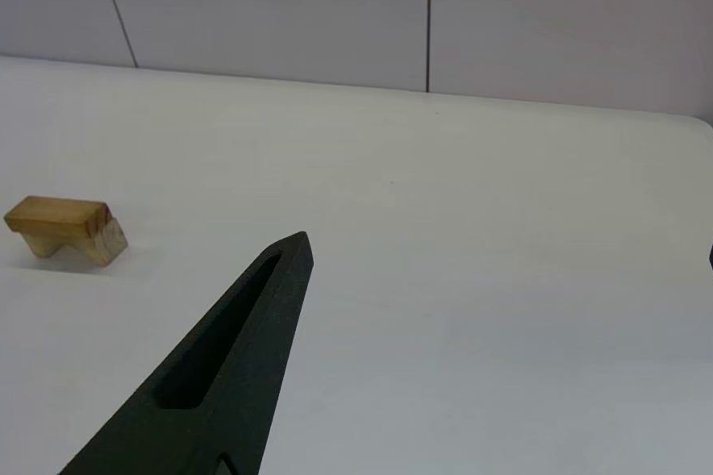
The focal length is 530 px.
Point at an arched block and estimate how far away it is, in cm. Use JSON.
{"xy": [64, 228], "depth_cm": 37.3}
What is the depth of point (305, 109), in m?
0.633
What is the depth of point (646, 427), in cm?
32.4
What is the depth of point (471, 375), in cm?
34.6
